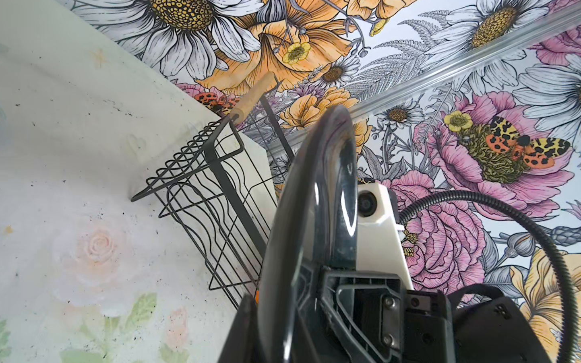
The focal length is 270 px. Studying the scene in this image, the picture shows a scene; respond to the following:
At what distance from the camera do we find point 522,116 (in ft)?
2.375

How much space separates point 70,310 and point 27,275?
0.170 feet

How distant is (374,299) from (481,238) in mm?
663

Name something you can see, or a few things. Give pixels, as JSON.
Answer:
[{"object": "black wire dish rack", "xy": [210, 192]}]

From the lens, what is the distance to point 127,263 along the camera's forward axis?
0.336 m

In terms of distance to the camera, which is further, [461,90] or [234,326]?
[461,90]

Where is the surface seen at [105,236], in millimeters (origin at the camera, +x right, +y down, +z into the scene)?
(-225, 62, 318)

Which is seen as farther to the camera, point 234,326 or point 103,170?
point 103,170

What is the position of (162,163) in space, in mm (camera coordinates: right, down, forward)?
(-218, -29, 441)

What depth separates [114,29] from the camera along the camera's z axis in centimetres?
40.9

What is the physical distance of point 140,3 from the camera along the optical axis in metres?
0.385

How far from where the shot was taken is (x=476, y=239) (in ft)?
2.366

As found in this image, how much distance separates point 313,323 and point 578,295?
0.781m

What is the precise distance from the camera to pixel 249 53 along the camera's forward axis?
54.0cm

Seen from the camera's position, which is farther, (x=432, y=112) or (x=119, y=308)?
(x=432, y=112)

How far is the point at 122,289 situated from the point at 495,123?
34.86 inches

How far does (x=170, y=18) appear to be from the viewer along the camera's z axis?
42.1 cm

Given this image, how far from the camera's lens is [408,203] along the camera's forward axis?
0.788 metres
